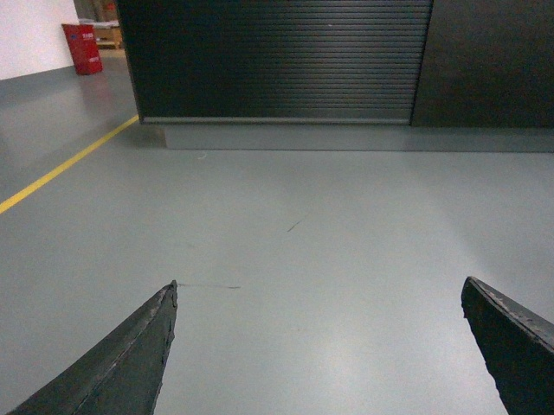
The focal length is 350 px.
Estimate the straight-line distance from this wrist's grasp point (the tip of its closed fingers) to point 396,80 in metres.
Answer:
1.668

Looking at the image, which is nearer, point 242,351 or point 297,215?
point 242,351

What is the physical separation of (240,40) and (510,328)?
1659mm

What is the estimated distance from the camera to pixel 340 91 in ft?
5.255

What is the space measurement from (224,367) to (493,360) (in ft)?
2.416

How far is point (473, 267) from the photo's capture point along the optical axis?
1.005 m

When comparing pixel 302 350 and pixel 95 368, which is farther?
pixel 302 350

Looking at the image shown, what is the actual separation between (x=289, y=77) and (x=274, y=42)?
157 millimetres

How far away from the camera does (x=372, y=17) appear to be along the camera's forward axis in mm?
1452

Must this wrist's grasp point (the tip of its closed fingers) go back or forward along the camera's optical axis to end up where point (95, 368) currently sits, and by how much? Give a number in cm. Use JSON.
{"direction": "back", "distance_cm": 3.2}

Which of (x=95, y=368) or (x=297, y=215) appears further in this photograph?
(x=297, y=215)

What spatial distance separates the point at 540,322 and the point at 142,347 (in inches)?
3.95

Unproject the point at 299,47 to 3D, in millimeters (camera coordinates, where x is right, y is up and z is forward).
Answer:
(72, 730, 1522)

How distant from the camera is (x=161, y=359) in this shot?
0.300ft

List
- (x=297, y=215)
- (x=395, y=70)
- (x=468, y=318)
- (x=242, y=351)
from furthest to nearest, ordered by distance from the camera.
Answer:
1. (x=395, y=70)
2. (x=297, y=215)
3. (x=242, y=351)
4. (x=468, y=318)

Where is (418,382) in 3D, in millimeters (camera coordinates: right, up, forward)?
(275, -346, 705)

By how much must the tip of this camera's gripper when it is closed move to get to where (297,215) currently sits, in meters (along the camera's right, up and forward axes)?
(0.041, 0.016, 1.161)

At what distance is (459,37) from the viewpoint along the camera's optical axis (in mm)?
1452

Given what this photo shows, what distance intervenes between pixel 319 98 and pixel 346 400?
4.303ft

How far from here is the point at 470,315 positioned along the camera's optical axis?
0.091 meters

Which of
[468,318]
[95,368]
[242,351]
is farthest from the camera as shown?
[242,351]

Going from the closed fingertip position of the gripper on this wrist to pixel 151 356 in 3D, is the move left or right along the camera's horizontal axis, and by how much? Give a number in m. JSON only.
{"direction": "left", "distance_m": 0.041}

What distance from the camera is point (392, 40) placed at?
58.55 inches

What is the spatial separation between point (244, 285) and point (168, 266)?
0.803ft

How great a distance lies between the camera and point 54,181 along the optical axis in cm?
152.3

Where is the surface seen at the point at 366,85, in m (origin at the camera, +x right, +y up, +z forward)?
(0.379, 0.589, 1.582)

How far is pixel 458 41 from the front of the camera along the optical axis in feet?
4.789
